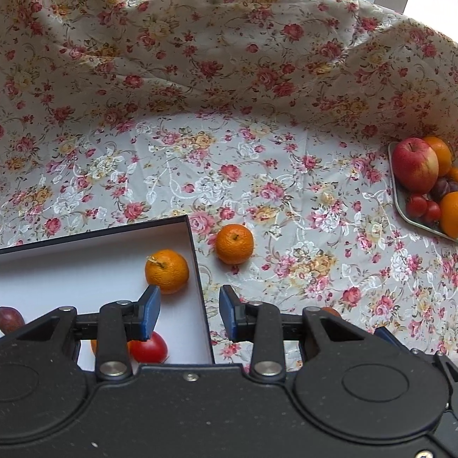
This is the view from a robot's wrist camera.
(1) Suppose the orange seen at (x=235, y=240) stays put and the plum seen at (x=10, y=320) gets nudged toward it. Seen from the camera, does the plum slide left or right?
Solution: right
(2) In standard image pixel coordinates, would the check x(the orange seen at (x=235, y=240)) > x(the plum) pass?
Solution: yes
